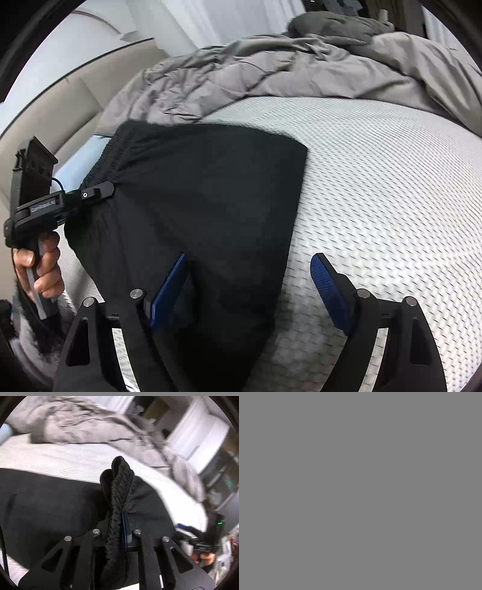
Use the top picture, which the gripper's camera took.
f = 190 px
Comparing the spot at (120, 84) with the spot at (207, 109), the nearer to the camera is the spot at (207, 109).
Looking through the camera, the spot at (344, 177) is about 201 mm away.
As far as I can tell, the spot at (224, 83) is 526 mm from the camera.
The spot at (256, 62) has a depth from the camera of 478 mm.
The distance from the camera to the spot at (199, 81) minus the distance to the spot at (267, 67) comes out to 124 mm.
The Euclidean distance from the spot at (120, 84) to the spot at (224, 83) measures 1319 mm.
